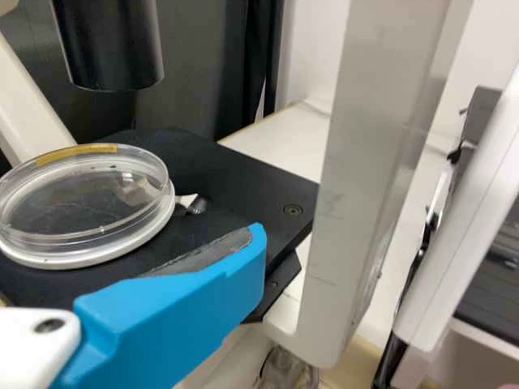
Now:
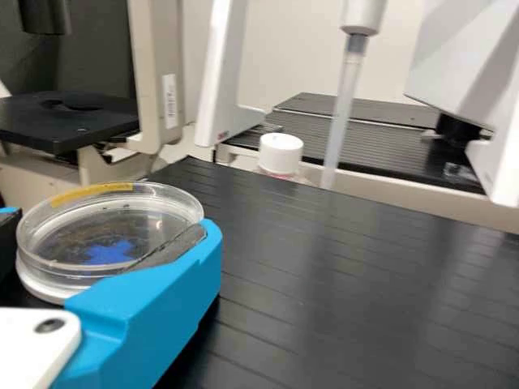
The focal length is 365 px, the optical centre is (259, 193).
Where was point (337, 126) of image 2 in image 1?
out of view
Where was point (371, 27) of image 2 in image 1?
out of view
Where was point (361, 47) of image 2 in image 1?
out of view
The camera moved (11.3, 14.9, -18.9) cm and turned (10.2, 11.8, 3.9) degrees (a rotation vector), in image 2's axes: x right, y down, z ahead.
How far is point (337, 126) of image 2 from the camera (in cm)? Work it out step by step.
Same point in image 1: out of view, so can't triangulate
Depth by eye ≈ 34.3 cm
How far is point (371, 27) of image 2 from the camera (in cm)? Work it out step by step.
Same point in image 1: out of view, so can't triangulate
Depth by eye ≈ 31.2 cm
